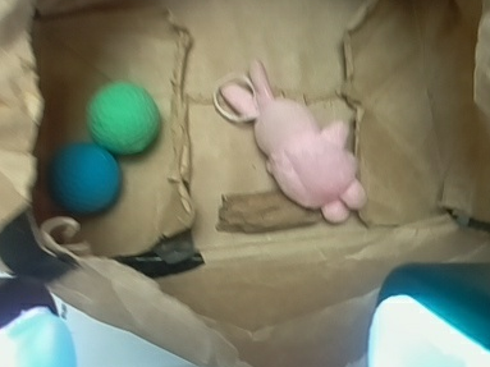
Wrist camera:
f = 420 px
The blue ball at (85, 174) — how wide is it in reality? Measure in cm.
About 3.8 cm.

More than 9 cm wide: is that true of the green knitted ball at (124, 117)?
No.

How far is the green knitted ball at (124, 117) from me, looking through this camera? Measure in cm.
About 22.5 cm.

